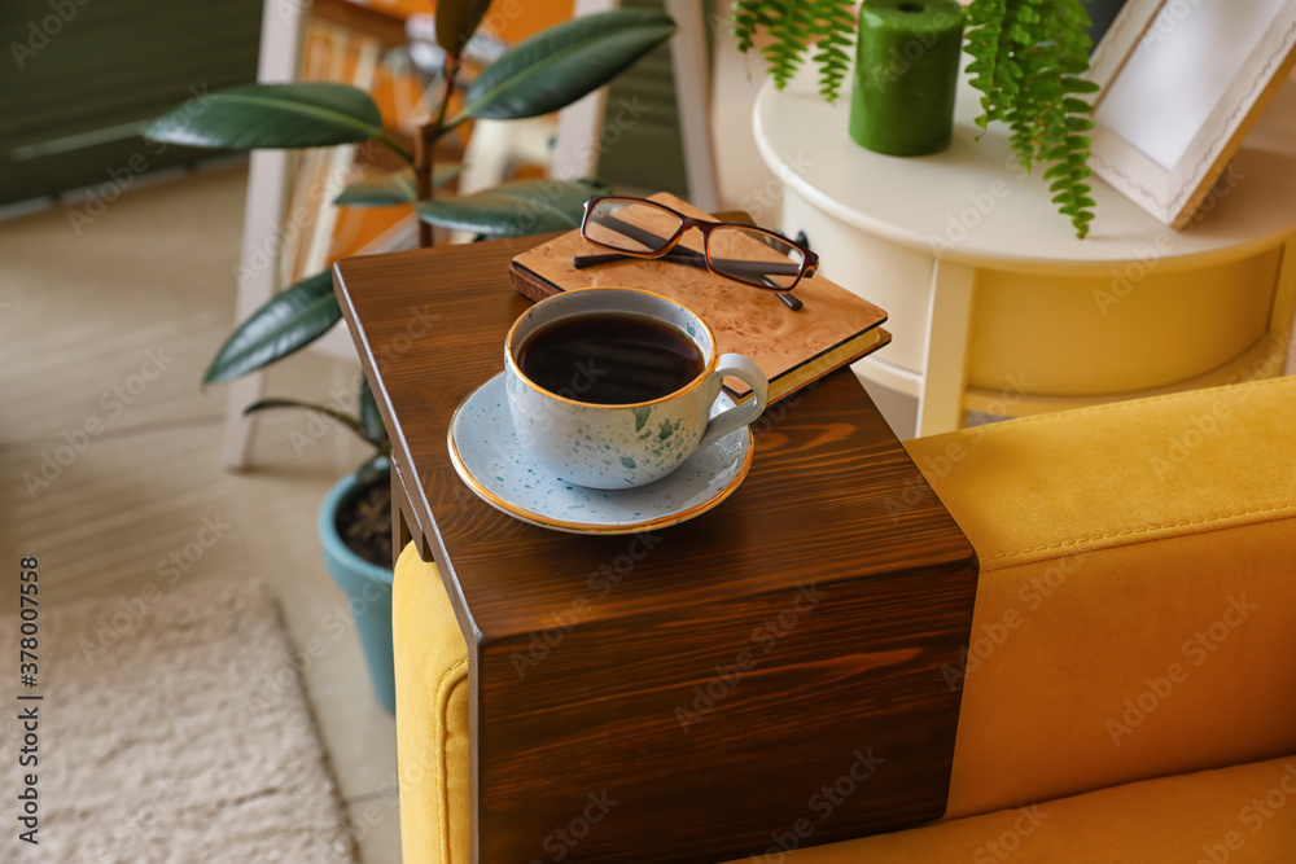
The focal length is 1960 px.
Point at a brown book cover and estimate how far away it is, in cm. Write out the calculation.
Position in the image: (725, 307)
Endpoints: (517, 255), (885, 343)
Size in the image = sqrt((885 - 517)**2 + (343 - 255)**2) = 378 px
True size ~ 20.3 cm
Distance from the camera = focal length * true size / size in the image = 1960 * 20.3 / 378 = 105.3 cm
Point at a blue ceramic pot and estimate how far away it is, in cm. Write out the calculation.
Position in the image: (360, 593)
Endpoints: (329, 490), (394, 713)
Size in the image = sqrt((394 - 329)**2 + (713 - 490)**2) = 232 px
True size ~ 17.7 cm
Distance from the camera = focal length * true size / size in the image = 1960 * 17.7 / 232 = 149.5 cm
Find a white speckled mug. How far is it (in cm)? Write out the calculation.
Position in the image: (626, 425)
Endpoints: (509, 402), (766, 397)
Size in the image = sqrt((766 - 509)**2 + (402 - 397)**2) = 257 px
True size ~ 11.9 cm
Distance from the camera = focal length * true size / size in the image = 1960 * 11.9 / 257 = 90.8 cm
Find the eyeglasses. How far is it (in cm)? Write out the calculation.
Position in the image: (717, 242)
Endpoints: (582, 219), (815, 268)
Size in the image = sqrt((815 - 582)**2 + (268 - 219)**2) = 238 px
True size ~ 13.4 cm
Distance from the camera = focal length * true size / size in the image = 1960 * 13.4 / 238 = 110.4 cm
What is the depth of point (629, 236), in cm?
110.1
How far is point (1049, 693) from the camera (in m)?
1.023
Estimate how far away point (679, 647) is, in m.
0.921
